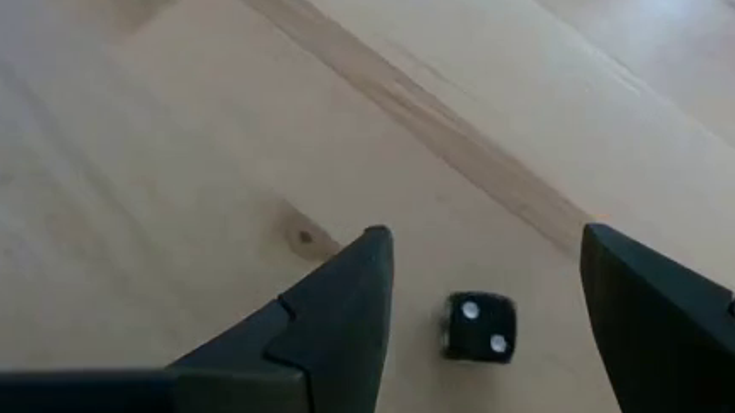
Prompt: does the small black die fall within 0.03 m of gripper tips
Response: Yes

